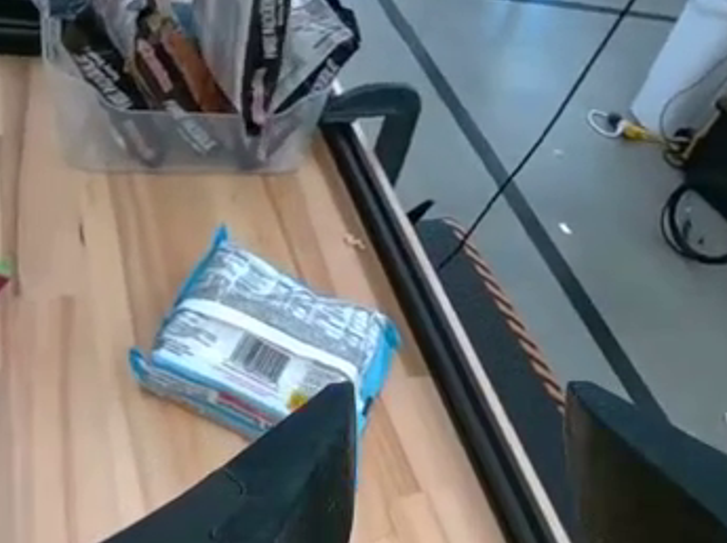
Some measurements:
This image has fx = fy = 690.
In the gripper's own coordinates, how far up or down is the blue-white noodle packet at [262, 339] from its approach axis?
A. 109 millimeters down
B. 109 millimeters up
A
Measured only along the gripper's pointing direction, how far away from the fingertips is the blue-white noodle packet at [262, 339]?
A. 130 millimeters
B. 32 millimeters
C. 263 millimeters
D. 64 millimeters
C
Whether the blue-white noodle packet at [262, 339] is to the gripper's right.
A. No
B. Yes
A
